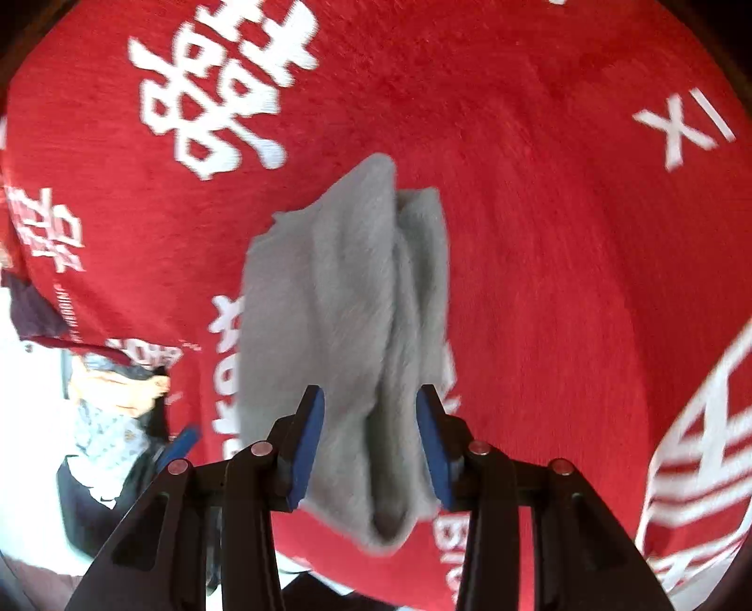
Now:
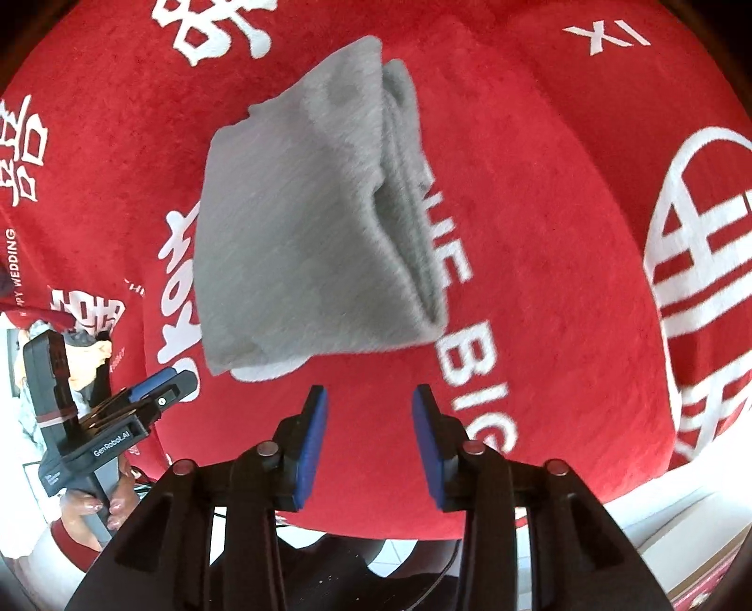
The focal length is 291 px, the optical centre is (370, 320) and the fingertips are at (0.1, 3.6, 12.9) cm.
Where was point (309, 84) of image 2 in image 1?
[320, 230]
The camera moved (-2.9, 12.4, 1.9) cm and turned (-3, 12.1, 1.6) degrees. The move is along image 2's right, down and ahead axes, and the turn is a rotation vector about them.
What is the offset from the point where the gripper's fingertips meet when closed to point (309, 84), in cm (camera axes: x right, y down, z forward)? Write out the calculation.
Same point in image 1: (320, 230)
Lens distortion: too large to triangulate
Depth by eye ≈ 16.9 cm
Right of the camera ≈ -4.9 cm
Down from the camera ≈ -18.6 cm
From the fingertips = (right, down, depth) − fingertips = (-4.9, -18.6, 16.9) − (0.1, 3.6, 12.9) = (-5.0, -22.2, 4.0) cm
Would closing now pinch that exact spot? no
